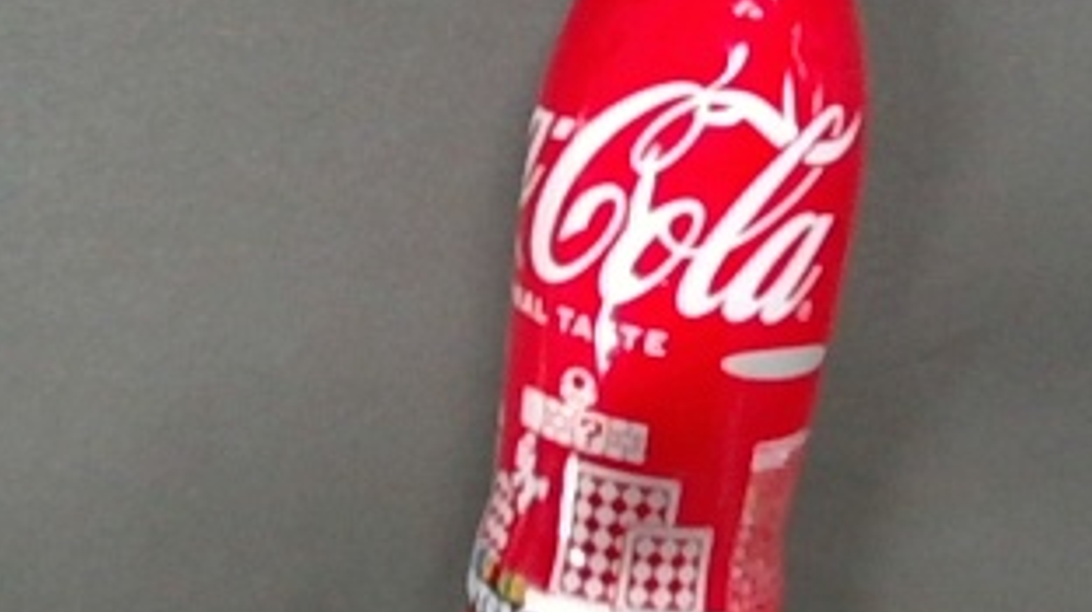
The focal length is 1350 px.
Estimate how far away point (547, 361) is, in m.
0.198
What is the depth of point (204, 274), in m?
0.242
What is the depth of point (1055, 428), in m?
0.247
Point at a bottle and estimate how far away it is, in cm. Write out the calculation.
Position in the image: (698, 127)
Edges: (522, 176), (848, 223)
Size in pixels = sqrt((848 - 522)**2 + (223 - 176)**2) = 329 px
Actual size ~ 4.8 cm
Depth = focal length * actual size / size in pixels = 1350 * 4.8 / 329 = 19.7 cm
